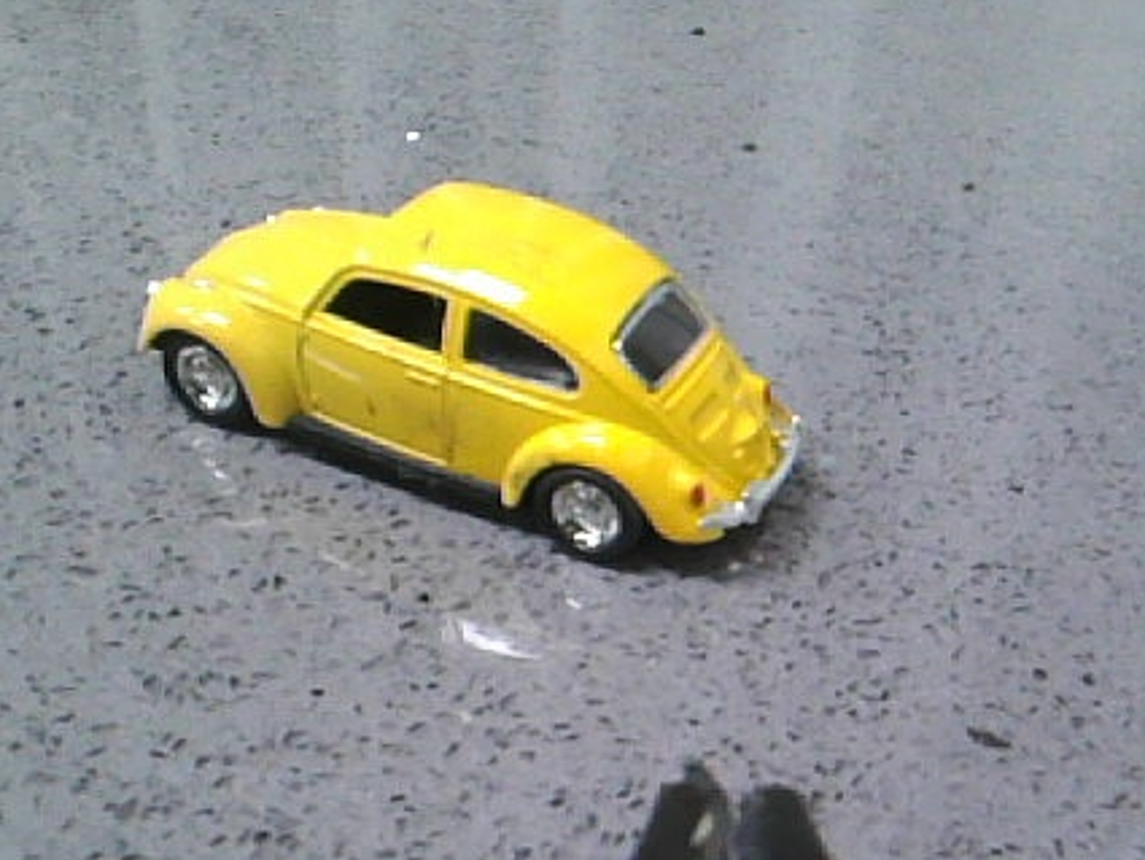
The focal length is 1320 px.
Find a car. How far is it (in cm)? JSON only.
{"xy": [478, 335], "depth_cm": 20.0}
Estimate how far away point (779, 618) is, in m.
0.20
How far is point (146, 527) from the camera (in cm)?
20.0
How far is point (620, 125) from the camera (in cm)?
35.4
